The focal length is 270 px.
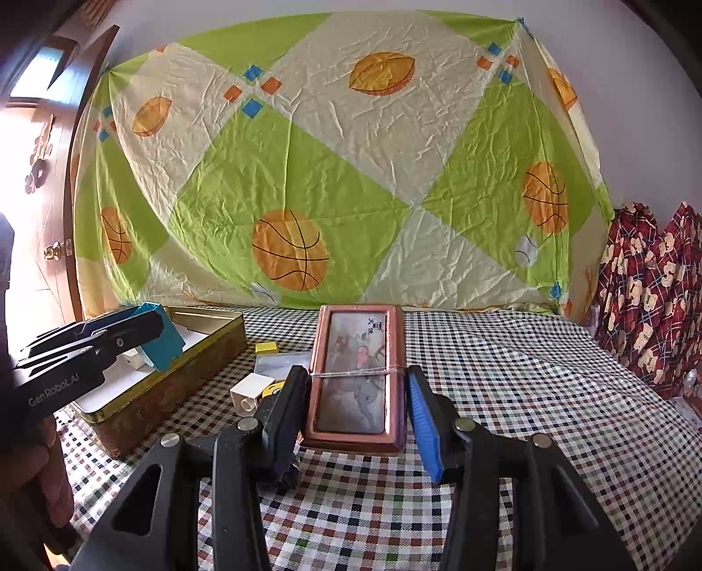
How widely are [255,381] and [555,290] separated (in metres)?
0.602

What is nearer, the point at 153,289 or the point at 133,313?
the point at 133,313

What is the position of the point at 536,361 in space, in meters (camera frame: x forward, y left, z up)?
(0.317, -0.261, -0.085)

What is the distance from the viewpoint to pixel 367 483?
0.166 metres

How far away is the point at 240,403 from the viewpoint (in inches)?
9.13

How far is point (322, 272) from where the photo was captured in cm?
50.8

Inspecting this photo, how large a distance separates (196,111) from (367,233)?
0.488 m

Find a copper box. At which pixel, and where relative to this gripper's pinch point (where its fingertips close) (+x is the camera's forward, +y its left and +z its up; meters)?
(356, 374), offset (-0.019, 0.000, 0.007)

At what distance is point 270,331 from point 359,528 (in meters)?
0.368

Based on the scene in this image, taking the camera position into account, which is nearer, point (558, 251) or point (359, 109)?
point (359, 109)

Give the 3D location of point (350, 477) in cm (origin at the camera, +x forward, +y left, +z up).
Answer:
(17.2, 0.3, -13.2)

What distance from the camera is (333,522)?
132 mm

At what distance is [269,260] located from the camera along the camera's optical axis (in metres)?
0.502

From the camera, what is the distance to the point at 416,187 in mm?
461

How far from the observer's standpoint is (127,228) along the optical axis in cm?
49.0

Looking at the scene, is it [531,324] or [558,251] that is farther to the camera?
[558,251]

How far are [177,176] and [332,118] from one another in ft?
1.170

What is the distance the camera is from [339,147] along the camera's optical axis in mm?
444
